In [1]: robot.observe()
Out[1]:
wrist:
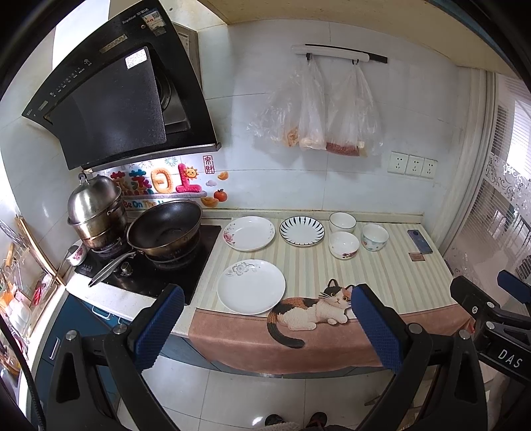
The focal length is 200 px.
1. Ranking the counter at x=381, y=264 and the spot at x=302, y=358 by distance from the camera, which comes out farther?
counter at x=381, y=264
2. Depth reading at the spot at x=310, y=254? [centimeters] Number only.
71.1
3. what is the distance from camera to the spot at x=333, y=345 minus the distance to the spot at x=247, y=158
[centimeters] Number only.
-29.2
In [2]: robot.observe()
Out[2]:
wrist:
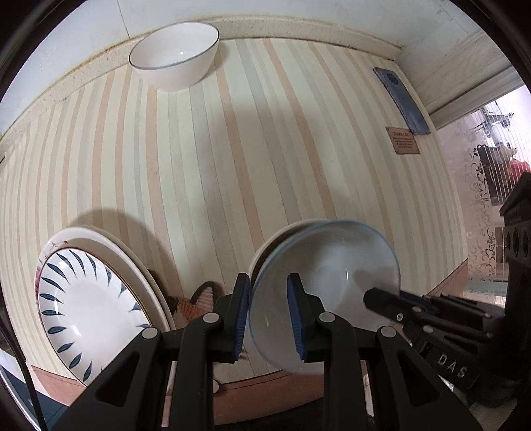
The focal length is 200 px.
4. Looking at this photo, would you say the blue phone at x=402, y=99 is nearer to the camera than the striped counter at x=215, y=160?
no
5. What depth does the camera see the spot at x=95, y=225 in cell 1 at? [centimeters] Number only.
59.1
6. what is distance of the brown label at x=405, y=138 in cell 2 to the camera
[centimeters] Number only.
25.3
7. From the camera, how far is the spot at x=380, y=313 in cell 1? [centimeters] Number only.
8.3
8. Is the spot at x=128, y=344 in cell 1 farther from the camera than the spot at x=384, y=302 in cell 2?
no
